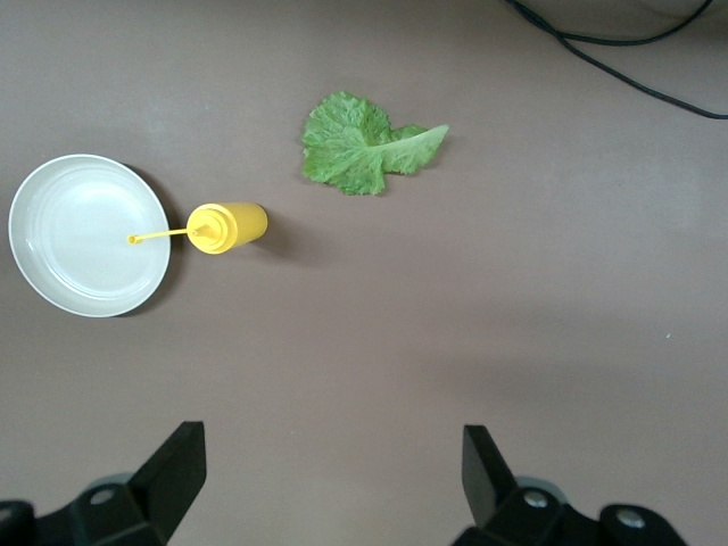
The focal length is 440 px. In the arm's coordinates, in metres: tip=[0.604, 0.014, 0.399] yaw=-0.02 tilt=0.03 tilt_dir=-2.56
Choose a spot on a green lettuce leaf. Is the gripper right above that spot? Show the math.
Green lettuce leaf: pixel (364, 145)
Where the gripper would land: (362, 280)
Offset right in the picture ≈ 0.006 m
Offset up in the picture ≈ 0.163 m
Picture right, in the arm's axes = (cos(yaw), sin(yaw)) = (cos(-0.02), sin(-0.02)) = (1.000, -0.020)
Picture up, in the arm's axes = (-sin(yaw), cos(yaw)) = (0.020, 1.000)
Move = offset right × picture right + offset up × picture up = 0.006 × (1.000, -0.020) + 0.163 × (0.020, 1.000) = (0.009, 0.163) m
New position = tip + move = (0.604, 0.014) + (0.009, 0.163) = (0.613, 0.177) m
Length of the move = √(0.009² + 0.163²) = 0.163 m
Lined up (within 0.02 m)? 0.163 ≥ 0.02, so no
